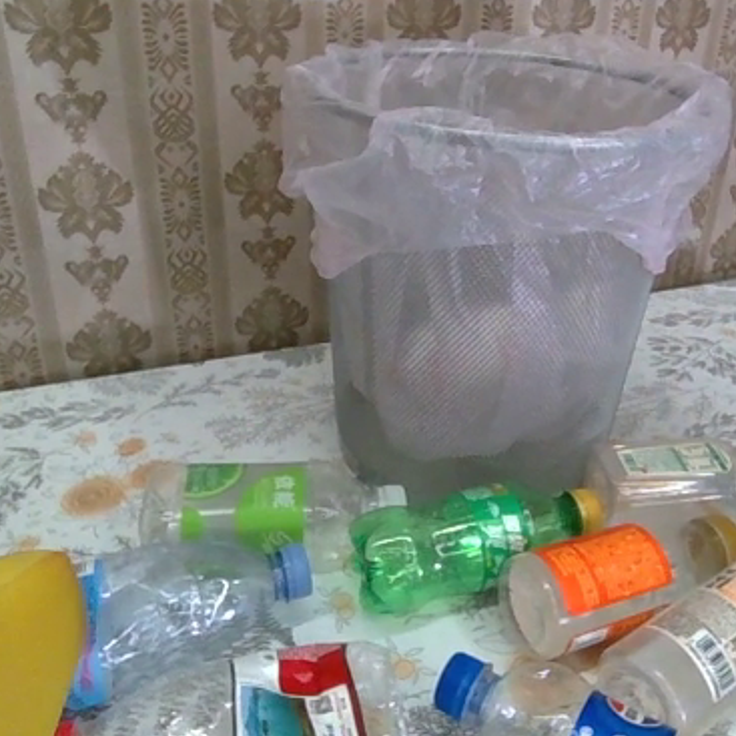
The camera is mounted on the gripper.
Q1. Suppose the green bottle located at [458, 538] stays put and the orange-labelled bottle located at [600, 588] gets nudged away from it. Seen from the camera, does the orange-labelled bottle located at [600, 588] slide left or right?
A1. Right

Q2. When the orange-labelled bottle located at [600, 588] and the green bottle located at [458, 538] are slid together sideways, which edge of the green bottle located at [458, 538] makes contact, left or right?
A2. Right

